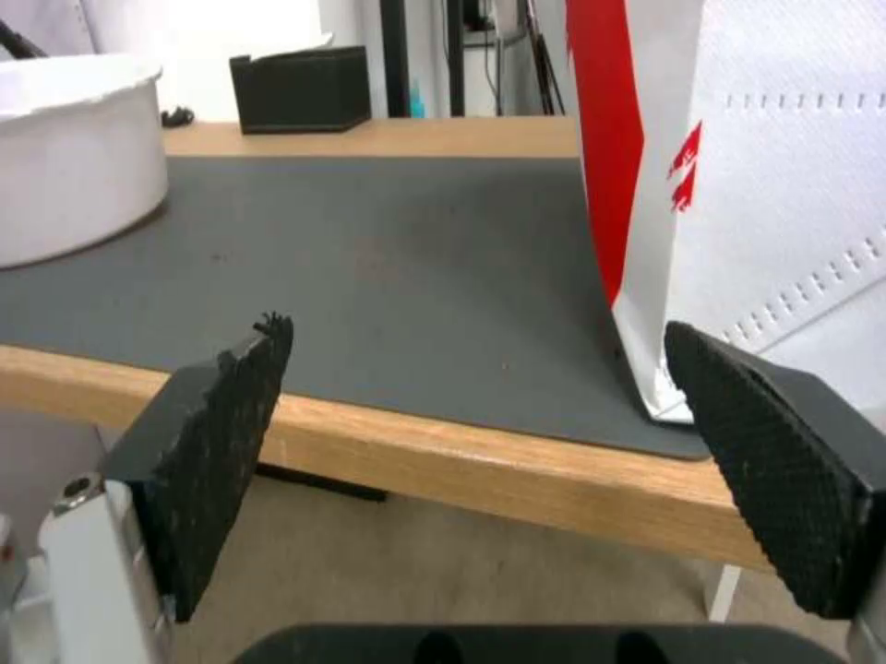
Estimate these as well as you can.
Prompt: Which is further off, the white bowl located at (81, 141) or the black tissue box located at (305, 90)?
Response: the black tissue box

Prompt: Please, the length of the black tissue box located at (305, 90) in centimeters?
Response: approx. 23.0 cm

